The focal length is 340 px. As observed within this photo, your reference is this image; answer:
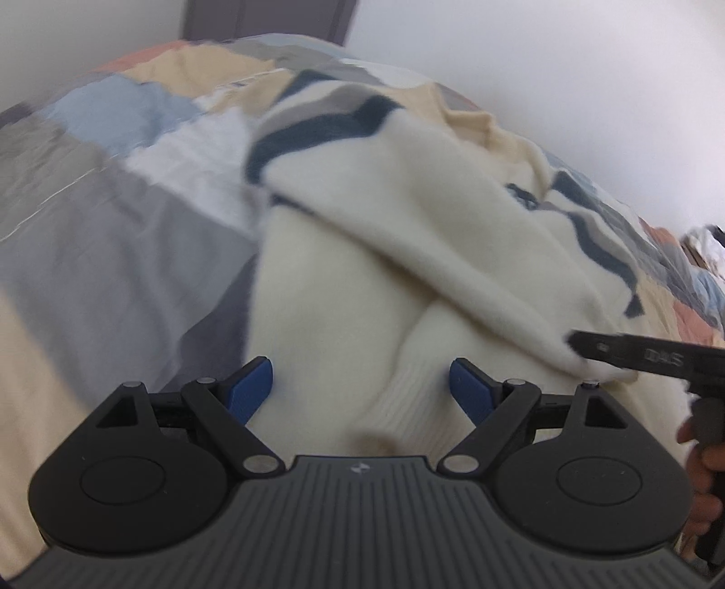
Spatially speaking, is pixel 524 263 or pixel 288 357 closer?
pixel 288 357

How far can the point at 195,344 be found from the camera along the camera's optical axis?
0.525 feet

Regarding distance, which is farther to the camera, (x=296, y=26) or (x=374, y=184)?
(x=296, y=26)

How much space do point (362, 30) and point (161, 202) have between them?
1.196m

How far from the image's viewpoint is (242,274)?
19.6 cm

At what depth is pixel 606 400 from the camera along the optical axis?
0.075 meters

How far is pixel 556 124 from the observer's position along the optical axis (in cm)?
95.3

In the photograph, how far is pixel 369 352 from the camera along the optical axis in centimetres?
16.0

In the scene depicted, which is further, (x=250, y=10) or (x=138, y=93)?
(x=250, y=10)

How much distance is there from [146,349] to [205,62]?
51.5 centimetres

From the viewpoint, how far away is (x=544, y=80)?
0.876 meters

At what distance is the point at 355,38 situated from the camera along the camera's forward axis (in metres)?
1.037

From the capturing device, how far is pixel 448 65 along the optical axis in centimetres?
98.8

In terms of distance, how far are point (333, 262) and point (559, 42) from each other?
118.4cm

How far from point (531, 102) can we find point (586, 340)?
43.78 inches

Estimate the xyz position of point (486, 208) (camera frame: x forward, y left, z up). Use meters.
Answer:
(0.229, -0.091, 0.053)

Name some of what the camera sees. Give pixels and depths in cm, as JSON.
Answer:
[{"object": "patchwork quilt", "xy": [113, 236], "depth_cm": 18.4}]

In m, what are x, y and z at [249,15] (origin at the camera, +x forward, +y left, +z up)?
(1.079, 0.485, 1.165)
